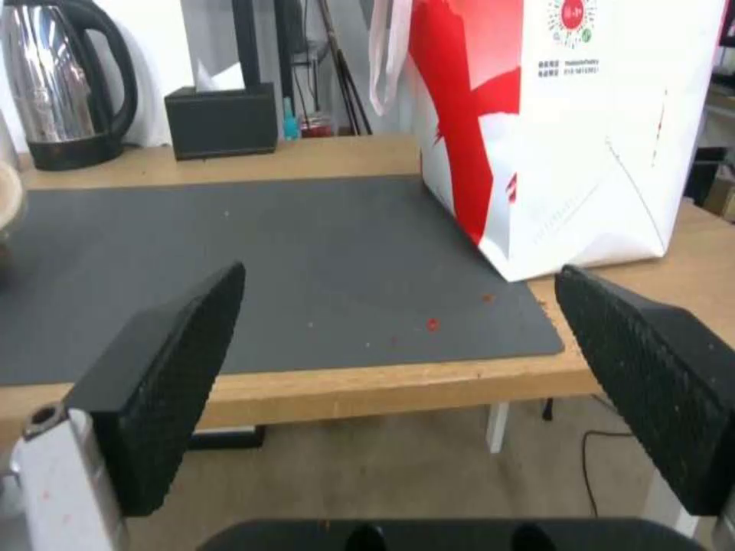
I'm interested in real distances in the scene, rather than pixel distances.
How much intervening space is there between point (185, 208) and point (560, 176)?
502mm

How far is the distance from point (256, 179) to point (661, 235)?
58.4 centimetres

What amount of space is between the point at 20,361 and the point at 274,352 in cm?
20.7

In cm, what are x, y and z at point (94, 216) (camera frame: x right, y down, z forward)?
(-40.0, -6.3, 53.5)

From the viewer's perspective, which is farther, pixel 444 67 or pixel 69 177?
pixel 69 177

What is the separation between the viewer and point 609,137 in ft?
1.164

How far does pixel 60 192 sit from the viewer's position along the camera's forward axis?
61.5cm

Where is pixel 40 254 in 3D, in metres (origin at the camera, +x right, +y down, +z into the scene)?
(-0.395, -0.019, 0.441)

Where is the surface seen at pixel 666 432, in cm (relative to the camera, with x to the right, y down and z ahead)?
(6.5, 2.6, 8.0)

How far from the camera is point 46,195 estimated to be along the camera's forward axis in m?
0.600

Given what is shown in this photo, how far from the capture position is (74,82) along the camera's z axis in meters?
0.699

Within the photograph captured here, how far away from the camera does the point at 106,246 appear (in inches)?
18.16

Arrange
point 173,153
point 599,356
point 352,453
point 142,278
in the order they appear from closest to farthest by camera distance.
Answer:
point 599,356 < point 142,278 < point 173,153 < point 352,453

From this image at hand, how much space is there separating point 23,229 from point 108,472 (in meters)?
0.599

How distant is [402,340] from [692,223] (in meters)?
0.441

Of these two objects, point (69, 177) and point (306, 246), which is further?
point (69, 177)

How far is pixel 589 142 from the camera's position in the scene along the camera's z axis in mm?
355

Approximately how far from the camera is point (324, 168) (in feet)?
2.297

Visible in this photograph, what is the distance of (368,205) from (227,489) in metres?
0.936

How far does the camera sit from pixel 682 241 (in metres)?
0.454

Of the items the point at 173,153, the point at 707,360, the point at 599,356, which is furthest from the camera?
the point at 173,153

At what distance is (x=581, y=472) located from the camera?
119.6 centimetres

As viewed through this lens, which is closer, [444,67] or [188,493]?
[444,67]
